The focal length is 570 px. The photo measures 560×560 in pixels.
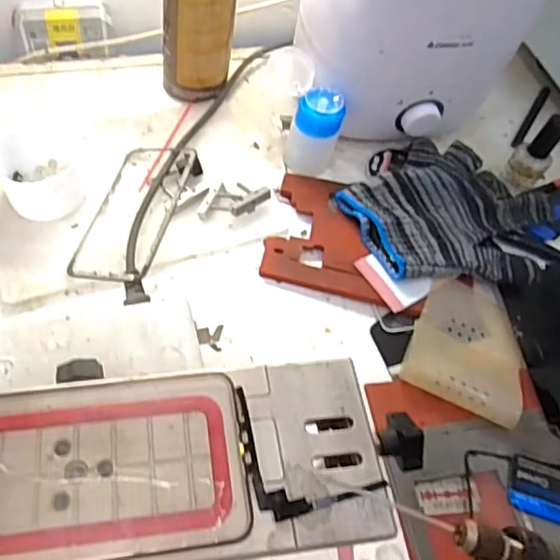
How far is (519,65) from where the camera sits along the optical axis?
2.118 feet

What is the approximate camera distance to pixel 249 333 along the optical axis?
1.443 ft

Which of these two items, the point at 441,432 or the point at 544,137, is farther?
the point at 544,137

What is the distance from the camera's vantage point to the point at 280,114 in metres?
0.559

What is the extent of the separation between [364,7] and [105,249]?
273 mm

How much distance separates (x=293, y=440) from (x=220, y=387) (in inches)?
1.47

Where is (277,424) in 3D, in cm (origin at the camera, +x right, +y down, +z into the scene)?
(-0.2, 6.1, 25.4)

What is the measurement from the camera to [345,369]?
0.271 metres

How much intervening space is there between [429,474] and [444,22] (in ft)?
1.064

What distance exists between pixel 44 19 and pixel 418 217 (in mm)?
393

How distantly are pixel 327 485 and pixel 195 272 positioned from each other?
24.6 cm

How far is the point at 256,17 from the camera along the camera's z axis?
0.578 m

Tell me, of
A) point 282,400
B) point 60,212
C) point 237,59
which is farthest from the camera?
point 237,59

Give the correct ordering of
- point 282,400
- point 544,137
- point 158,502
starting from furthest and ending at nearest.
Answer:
1. point 544,137
2. point 282,400
3. point 158,502

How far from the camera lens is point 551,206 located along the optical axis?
0.526 meters

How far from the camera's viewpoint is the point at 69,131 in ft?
1.628

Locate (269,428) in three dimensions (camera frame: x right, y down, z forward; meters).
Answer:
(-0.005, 0.062, 0.252)

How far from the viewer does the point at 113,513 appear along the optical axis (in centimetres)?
22.6

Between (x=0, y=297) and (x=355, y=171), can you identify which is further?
(x=355, y=171)

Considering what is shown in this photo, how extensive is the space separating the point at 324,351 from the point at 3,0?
1.449 feet

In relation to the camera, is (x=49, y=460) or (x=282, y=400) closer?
(x=49, y=460)

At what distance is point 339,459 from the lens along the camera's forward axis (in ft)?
0.829

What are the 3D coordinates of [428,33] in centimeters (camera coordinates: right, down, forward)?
(11.3, -19.0, 44.0)
